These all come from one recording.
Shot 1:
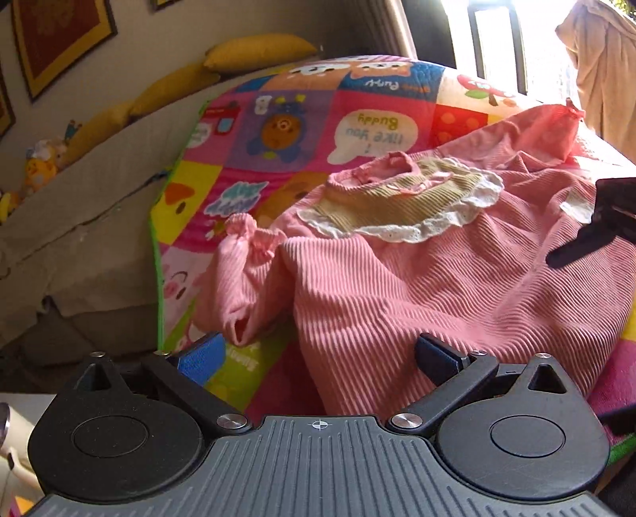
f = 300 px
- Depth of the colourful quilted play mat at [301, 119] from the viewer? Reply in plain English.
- Its depth is about 54 cm.
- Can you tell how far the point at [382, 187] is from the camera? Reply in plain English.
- About 33 cm from the camera.
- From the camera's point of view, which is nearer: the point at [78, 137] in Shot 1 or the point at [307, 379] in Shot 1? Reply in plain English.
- Should be the point at [307, 379] in Shot 1.
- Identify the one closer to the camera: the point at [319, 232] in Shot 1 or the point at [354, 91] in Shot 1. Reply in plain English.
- The nearer one is the point at [319, 232] in Shot 1.
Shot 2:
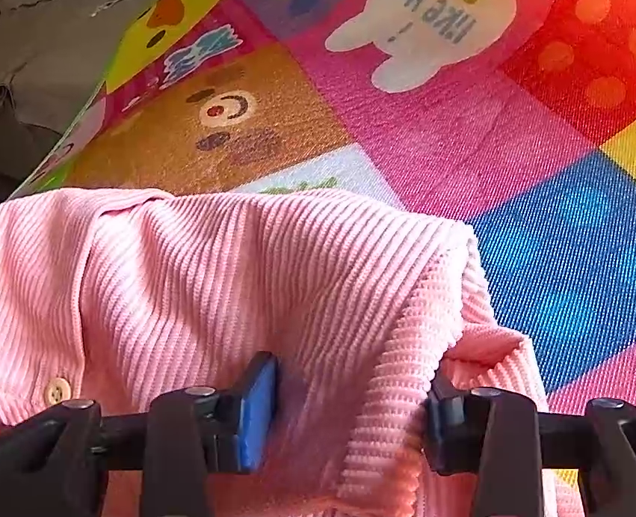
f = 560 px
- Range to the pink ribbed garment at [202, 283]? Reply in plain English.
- 15 cm.
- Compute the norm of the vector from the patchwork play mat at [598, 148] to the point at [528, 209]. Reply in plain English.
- My estimate is 5 cm.
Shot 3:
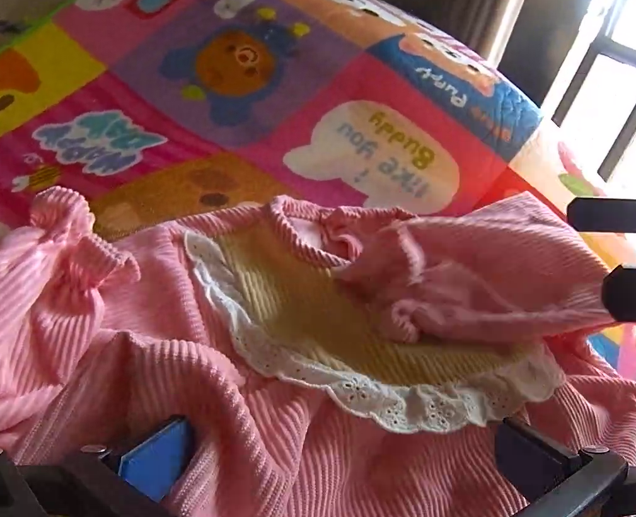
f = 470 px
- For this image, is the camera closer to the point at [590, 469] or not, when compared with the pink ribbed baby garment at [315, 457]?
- Yes
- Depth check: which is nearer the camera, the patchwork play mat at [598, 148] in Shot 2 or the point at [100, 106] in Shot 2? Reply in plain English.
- Closer: the patchwork play mat at [598, 148] in Shot 2
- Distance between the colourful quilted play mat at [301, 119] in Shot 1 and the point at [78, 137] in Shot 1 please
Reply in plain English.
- ~126 cm
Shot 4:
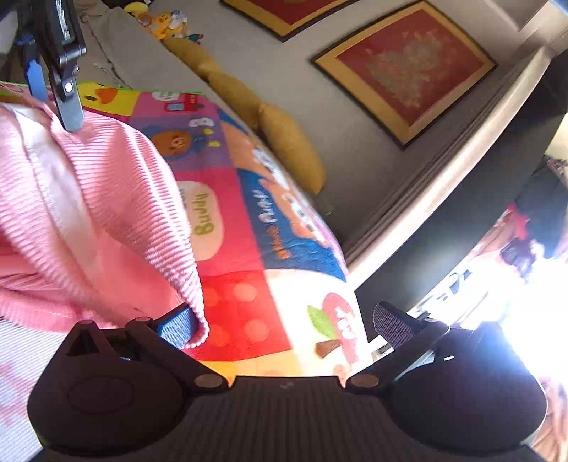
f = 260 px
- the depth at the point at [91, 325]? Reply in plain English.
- The depth is 7 cm.
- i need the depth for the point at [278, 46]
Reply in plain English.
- The camera is 120 cm from the point at [278, 46].
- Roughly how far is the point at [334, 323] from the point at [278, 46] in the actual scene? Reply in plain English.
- approx 150 cm
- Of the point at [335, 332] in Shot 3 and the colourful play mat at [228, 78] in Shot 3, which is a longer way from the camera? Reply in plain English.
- I think the colourful play mat at [228, 78] in Shot 3.
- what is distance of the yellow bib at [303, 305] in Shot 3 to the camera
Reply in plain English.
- Estimated at 25 cm.
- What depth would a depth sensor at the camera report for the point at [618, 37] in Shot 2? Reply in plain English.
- 26 cm.
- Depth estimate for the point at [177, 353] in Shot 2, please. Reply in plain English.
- Around 15 cm.
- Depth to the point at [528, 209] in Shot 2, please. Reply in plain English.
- I'd estimate 24 cm.
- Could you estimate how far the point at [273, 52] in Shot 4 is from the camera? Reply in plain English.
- Estimated at 120 cm.
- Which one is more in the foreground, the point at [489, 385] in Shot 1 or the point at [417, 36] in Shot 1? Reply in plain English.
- It's the point at [489, 385] in Shot 1.
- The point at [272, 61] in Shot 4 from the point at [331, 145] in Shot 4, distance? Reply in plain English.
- I get 59 cm.
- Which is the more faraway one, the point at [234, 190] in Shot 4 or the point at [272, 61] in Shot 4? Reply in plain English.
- I'd go with the point at [272, 61] in Shot 4.
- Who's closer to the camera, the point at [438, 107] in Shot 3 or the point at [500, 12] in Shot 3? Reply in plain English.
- I'd say the point at [438, 107] in Shot 3.
